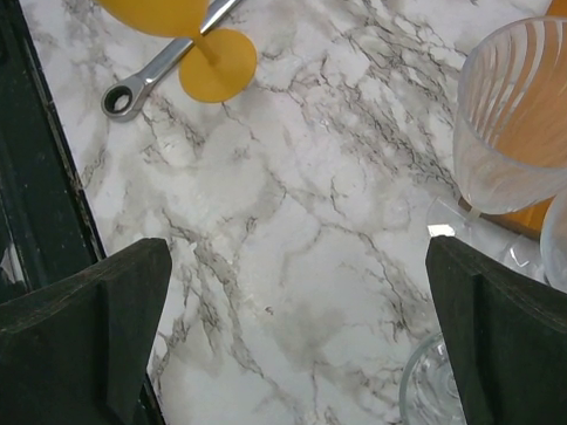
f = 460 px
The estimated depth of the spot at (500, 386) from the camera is 94 millimetres.
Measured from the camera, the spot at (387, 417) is 314 millimetres away.
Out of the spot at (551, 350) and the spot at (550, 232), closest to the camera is the spot at (551, 350).
